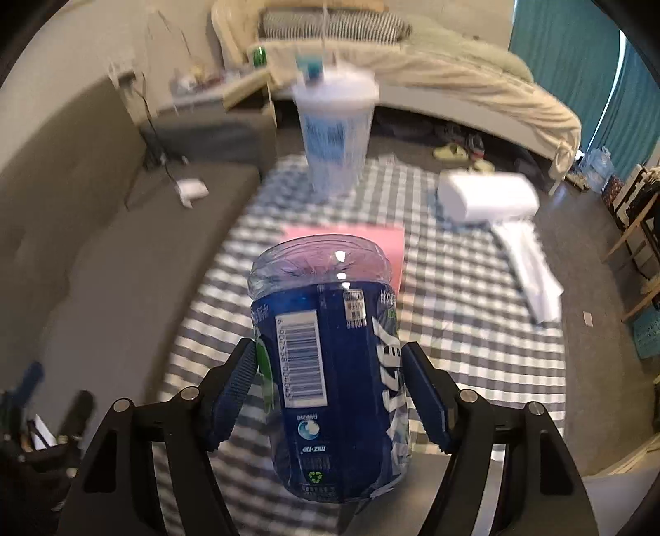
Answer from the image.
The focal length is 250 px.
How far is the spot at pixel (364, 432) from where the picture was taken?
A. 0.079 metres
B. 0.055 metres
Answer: A.
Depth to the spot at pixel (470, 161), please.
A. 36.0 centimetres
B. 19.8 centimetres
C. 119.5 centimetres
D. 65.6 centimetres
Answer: C.
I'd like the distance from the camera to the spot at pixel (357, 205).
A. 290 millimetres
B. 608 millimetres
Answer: A.
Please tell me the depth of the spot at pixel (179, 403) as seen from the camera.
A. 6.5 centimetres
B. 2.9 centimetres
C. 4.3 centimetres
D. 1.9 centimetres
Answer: A.
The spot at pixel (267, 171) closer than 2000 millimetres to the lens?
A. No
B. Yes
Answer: B.
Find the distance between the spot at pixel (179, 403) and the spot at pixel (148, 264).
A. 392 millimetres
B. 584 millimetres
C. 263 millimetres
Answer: B.
